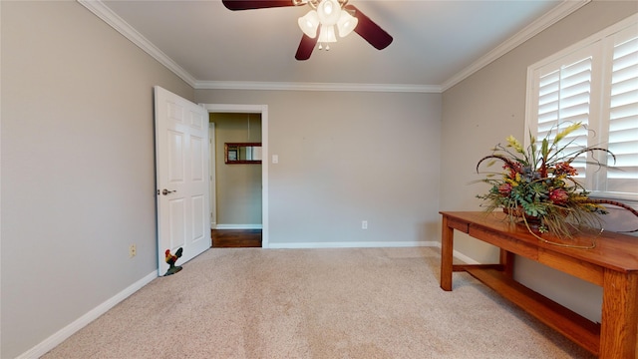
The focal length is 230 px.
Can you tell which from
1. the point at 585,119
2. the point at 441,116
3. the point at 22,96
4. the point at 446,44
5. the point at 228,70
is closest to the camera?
the point at 22,96

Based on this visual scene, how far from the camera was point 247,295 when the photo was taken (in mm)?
1932

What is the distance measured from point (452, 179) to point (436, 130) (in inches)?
29.7

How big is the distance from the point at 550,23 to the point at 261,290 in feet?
10.3

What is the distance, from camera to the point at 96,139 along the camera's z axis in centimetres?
164

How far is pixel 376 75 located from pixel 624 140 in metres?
2.07

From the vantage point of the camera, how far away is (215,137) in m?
4.18

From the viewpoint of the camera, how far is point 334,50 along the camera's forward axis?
2172 millimetres

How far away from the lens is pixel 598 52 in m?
1.40

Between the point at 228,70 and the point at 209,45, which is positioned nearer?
the point at 209,45

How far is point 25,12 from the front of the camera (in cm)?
123

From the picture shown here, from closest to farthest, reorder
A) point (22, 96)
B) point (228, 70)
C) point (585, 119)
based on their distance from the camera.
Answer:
point (22, 96), point (585, 119), point (228, 70)

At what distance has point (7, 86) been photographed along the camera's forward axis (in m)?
1.16

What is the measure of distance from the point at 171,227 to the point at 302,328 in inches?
69.5

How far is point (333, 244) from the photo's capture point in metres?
3.15

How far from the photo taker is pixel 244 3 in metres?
1.25

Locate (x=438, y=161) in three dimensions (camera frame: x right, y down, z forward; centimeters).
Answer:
(167, -26, 317)

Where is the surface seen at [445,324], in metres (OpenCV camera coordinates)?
(0.87, 1.00, 1.56)

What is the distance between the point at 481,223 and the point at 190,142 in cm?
295

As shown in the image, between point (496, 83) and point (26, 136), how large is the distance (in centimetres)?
355

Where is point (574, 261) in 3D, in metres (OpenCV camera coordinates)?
(1.20, 0.39, 1.06)

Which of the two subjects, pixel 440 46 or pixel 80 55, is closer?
pixel 80 55

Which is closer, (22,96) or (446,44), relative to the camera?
(22,96)
